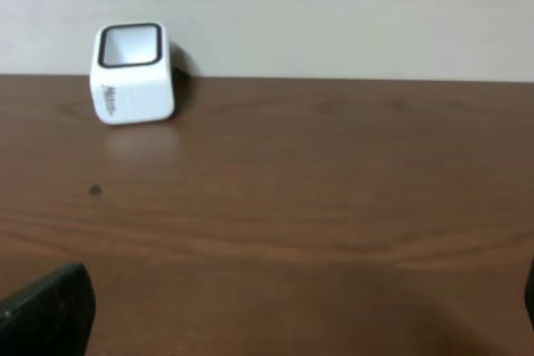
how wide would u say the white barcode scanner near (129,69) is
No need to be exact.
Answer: 9 cm
